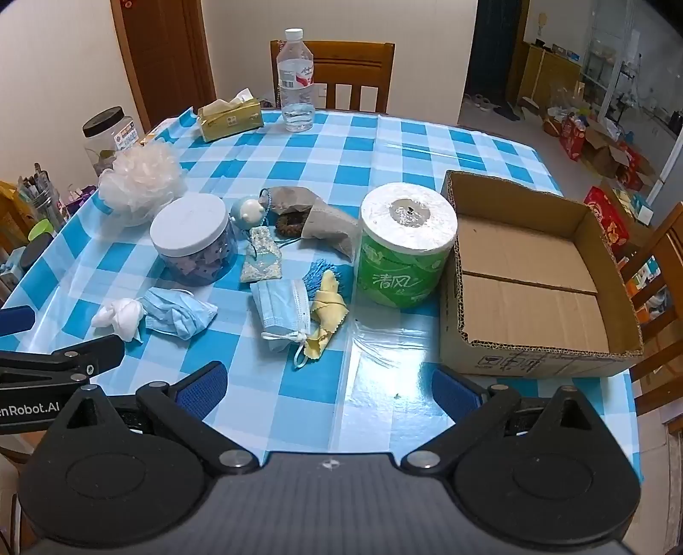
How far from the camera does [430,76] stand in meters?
1.640

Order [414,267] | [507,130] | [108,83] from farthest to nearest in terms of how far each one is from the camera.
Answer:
1. [507,130]
2. [108,83]
3. [414,267]

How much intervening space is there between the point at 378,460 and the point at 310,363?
0.823ft

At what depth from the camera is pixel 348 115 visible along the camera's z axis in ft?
2.079

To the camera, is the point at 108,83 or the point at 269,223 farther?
the point at 108,83

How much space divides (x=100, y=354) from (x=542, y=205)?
51.2cm

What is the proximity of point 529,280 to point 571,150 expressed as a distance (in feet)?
9.532

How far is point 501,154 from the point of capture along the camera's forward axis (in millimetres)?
562

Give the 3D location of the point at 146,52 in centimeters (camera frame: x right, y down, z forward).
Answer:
(-127.1, -164.9, 142.2)

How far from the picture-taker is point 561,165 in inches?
79.12

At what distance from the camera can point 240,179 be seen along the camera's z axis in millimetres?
491

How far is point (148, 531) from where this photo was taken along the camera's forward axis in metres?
0.035

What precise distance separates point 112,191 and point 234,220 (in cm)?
19.3

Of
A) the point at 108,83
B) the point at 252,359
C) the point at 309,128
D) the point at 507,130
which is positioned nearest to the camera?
the point at 252,359

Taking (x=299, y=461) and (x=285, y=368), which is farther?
(x=285, y=368)

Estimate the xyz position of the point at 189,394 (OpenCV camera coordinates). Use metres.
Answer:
(-0.053, 0.038, 0.106)

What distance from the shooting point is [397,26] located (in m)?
1.401

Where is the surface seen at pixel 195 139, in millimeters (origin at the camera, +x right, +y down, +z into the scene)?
(-297, -335, 593)

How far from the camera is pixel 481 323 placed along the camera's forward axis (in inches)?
12.52

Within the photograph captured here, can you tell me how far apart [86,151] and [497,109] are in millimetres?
3458

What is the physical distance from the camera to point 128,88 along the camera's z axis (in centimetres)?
107.0

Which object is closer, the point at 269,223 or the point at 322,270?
the point at 322,270

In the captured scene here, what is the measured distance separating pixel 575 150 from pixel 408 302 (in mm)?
3057
